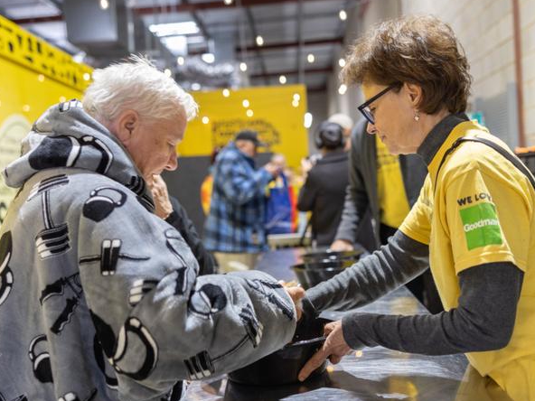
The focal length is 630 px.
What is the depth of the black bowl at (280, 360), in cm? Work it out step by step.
Edges: (240, 385), (330, 320)
Physical size ≈ 23.4 cm
Size in pixels = √((330 − 240)² + (385 − 320)²) = 111 px
Depth = focal length × physical size ÷ size in pixels = 630 × 23.4 ÷ 111 = 132.8 cm
